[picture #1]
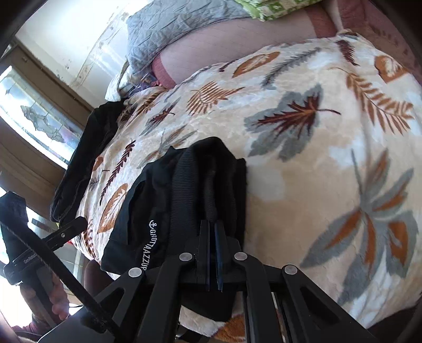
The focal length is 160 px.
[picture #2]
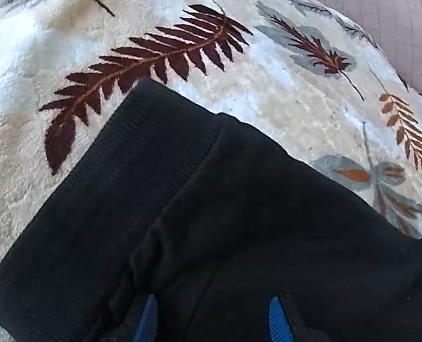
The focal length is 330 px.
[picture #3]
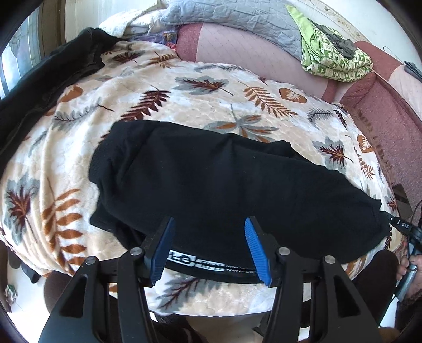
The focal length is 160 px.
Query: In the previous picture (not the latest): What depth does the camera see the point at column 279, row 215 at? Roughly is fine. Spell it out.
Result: Fifteen centimetres.
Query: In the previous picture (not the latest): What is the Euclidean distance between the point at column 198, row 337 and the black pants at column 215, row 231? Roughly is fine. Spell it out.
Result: Four centimetres.
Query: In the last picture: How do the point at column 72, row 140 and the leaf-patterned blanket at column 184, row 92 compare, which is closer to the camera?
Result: The point at column 72, row 140.
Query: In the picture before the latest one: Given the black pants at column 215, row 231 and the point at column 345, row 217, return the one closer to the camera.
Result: The black pants at column 215, row 231.
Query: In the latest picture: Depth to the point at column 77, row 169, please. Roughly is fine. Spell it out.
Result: Seventeen centimetres.
